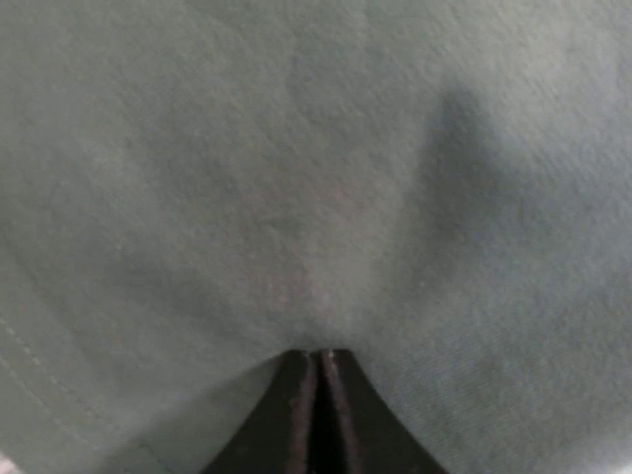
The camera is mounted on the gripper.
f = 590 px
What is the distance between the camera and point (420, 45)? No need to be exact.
10 cm

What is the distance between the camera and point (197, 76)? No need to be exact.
11 cm

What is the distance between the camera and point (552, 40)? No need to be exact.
10 cm

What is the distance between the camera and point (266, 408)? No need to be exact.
9 cm

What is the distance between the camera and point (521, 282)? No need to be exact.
11 cm

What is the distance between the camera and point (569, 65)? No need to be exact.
10 cm

